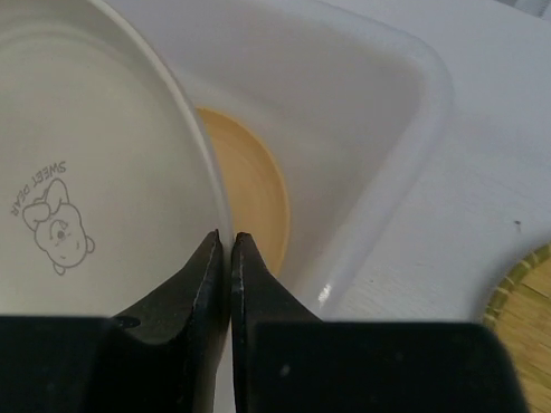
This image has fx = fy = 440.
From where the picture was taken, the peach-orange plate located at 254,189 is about 34.8 centimeters away.
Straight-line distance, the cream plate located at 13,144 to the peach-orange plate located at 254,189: 19.3 centimeters.
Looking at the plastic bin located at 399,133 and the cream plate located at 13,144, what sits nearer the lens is the cream plate.
